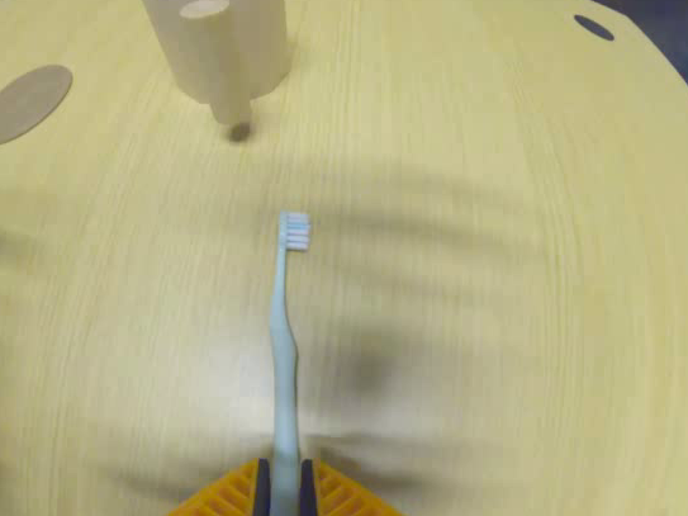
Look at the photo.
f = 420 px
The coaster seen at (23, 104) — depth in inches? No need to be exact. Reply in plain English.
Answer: It's 9 inches away.
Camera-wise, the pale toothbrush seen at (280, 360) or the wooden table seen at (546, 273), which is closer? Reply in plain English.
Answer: Pretty sure it's the pale toothbrush.
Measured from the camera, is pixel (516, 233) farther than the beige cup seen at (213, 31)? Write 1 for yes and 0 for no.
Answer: 1
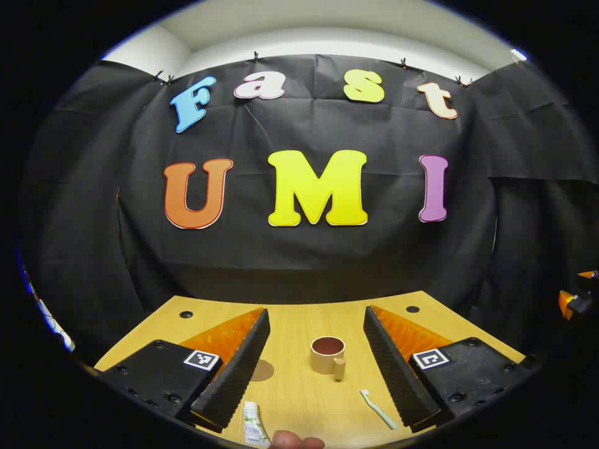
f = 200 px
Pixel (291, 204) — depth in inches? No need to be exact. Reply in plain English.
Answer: It's 27 inches away.
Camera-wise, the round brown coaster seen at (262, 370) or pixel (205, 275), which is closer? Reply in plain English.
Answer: Pretty sure it's the round brown coaster seen at (262, 370).
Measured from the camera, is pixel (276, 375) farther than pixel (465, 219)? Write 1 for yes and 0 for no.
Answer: 0
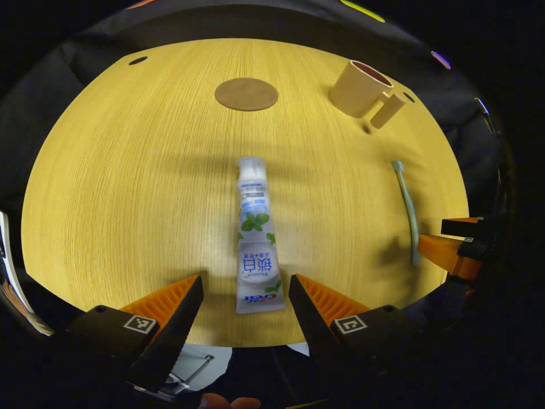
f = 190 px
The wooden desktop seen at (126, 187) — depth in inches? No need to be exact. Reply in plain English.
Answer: It's 6 inches away.
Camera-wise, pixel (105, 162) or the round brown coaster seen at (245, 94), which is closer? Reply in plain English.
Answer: Pretty sure it's pixel (105, 162).
